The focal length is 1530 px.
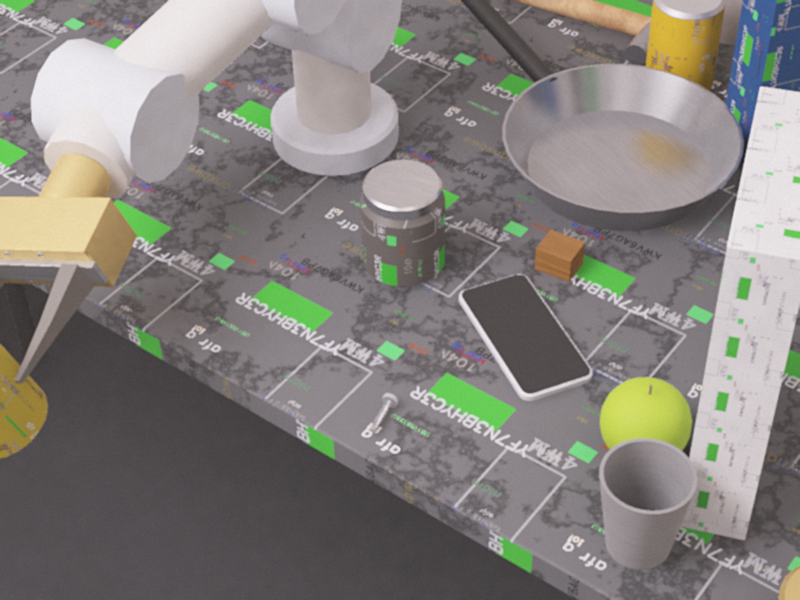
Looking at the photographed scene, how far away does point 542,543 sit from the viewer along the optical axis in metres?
1.229

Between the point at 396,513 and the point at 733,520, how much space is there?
36.91 inches

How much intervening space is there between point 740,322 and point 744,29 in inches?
20.33

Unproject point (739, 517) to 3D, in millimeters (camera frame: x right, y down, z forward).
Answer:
(268, 172, 1210)

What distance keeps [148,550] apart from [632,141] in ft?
2.968

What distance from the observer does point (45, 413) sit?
1.231 meters

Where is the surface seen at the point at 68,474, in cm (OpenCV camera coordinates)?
(-46.9, 24.7, 216.4)

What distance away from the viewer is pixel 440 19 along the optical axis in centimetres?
176.3

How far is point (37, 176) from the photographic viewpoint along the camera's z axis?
157.2cm

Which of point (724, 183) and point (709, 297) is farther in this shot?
point (724, 183)

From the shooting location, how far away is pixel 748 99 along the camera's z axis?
1.520 metres

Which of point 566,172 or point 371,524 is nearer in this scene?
point 566,172

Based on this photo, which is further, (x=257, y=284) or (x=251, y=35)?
(x=257, y=284)

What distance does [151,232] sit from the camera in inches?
59.33

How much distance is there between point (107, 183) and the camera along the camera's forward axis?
1.315 m

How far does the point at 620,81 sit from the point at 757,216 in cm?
60.0

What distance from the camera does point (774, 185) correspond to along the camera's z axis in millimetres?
1070
